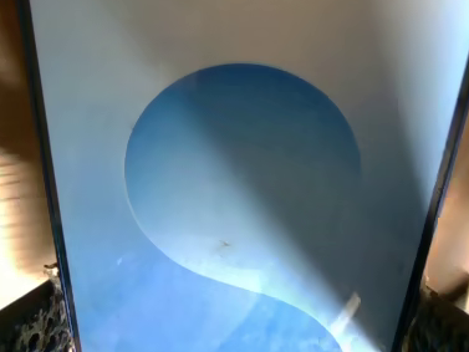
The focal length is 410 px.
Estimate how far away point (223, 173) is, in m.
0.07
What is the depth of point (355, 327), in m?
0.09
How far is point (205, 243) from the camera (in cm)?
7.9
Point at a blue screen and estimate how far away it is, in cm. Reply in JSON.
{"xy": [239, 188], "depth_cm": 7.5}
